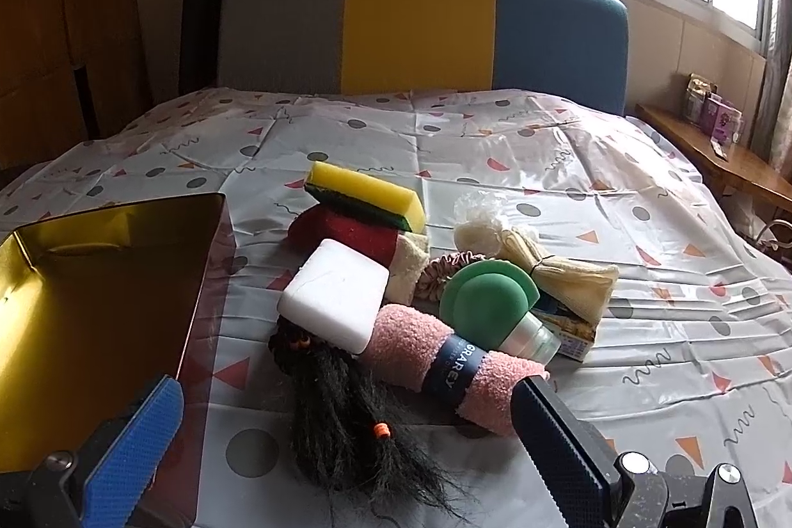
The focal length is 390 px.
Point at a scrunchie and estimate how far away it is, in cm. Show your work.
Pixel: (438, 269)
Edge pixels: (414, 299), (465, 251)
Span in pixels = sqrt((465 - 414)^2 + (299 - 251)^2) = 70 px
True span ≈ 5.4 cm
Depth = focal length * true span / span in pixels = 390 * 5.4 / 70 = 30.1 cm
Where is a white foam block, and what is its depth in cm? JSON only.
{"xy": [336, 295], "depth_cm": 23.8}
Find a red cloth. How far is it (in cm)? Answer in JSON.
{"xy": [348, 231], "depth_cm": 31.9}
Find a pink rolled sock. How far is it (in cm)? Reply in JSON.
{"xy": [445, 364], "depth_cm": 21.6}
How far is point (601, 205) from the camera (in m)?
0.43
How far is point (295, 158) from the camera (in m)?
0.54
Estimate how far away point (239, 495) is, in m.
0.18
